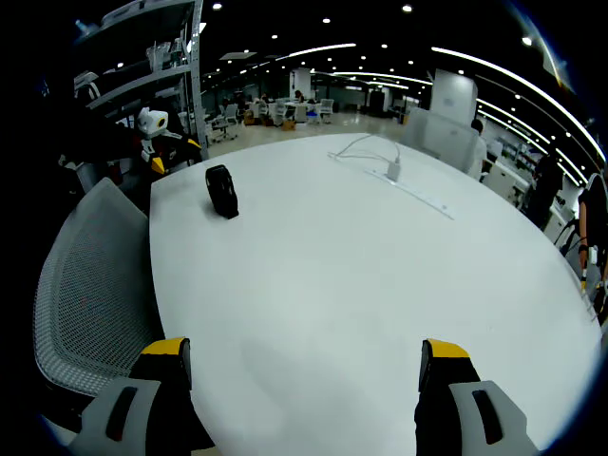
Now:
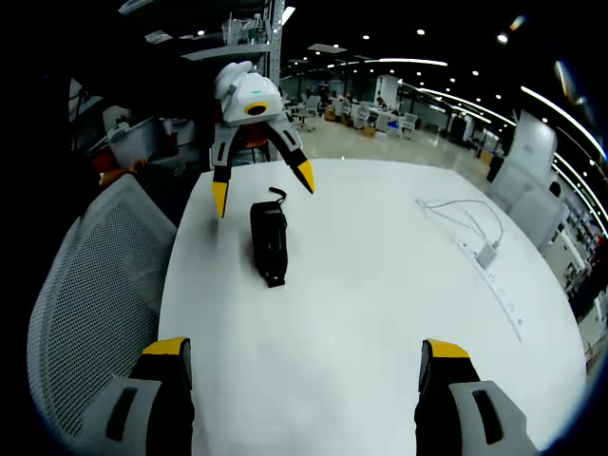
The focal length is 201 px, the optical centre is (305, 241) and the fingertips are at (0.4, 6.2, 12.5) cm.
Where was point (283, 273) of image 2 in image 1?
[236, 208]
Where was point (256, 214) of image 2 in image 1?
[209, 175]
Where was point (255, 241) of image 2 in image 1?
[212, 192]
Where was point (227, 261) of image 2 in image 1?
[194, 216]
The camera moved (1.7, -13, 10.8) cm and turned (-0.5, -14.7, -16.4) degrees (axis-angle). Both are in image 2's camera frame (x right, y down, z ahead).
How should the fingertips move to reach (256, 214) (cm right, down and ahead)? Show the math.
Same point in image 1: (209, 175)
Lens distortion: too large to triangulate
Depth by eye ≈ 24.2 cm
Right of the camera ≈ -6.2 cm
Down from the camera ≈ -3.4 cm
Offset = (right, down, depth) − fingertips = (-6.2, -3.4, 24.2) − (0.4, 6.2, 12.5) = (-6.6, -9.6, 11.7) cm
Between the fingers? no
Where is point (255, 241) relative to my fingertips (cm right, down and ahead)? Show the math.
Same point in image 1: (212, 192)
Lens distortion: too large to triangulate
Depth by eye ≈ 26.4 cm
Right of the camera ≈ -6.8 cm
Down from the camera ≈ 0.0 cm
Offset = (right, down, depth) − fingertips = (-6.8, 0.0, 26.4) − (0.4, 6.2, 12.5) = (-7.2, -6.2, 13.9) cm
Between the fingers? no
